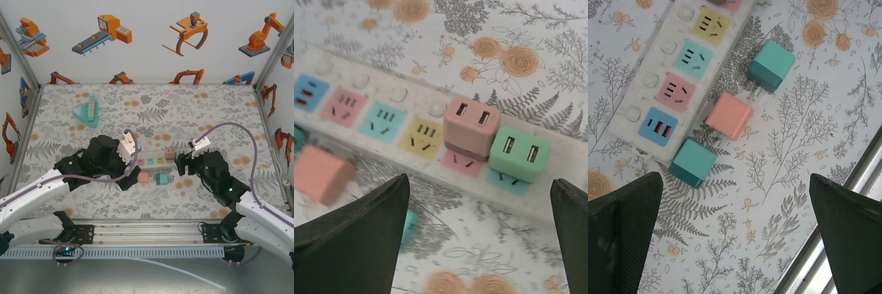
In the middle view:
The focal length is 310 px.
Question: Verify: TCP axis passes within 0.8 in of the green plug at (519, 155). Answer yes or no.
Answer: No

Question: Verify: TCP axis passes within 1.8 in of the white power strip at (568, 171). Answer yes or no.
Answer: No

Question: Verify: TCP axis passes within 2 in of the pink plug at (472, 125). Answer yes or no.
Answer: Yes

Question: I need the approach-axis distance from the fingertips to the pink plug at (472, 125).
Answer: Something like 7.3 cm.

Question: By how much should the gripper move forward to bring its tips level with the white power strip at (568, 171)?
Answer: I'd say 6.9 cm.

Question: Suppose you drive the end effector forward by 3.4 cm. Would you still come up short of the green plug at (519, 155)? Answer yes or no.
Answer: Yes

